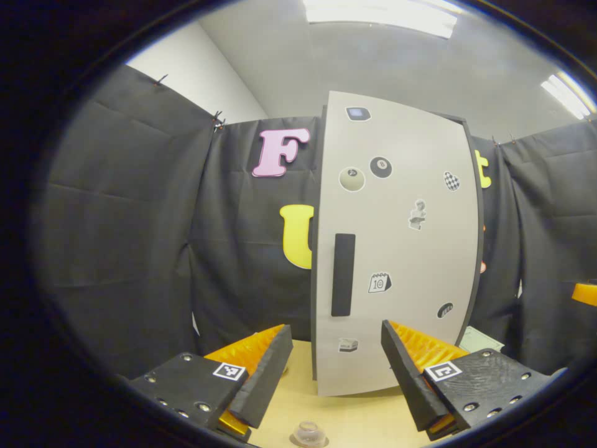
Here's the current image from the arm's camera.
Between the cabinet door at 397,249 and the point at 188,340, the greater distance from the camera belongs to the point at 188,340.
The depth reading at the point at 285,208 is 0.908 meters.
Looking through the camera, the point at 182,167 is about 0.934 meters away.
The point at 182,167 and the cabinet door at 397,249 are 1.108 meters apart.
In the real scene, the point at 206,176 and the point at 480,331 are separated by 1.610 meters, point to point.
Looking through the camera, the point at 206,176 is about 1.033 meters away.
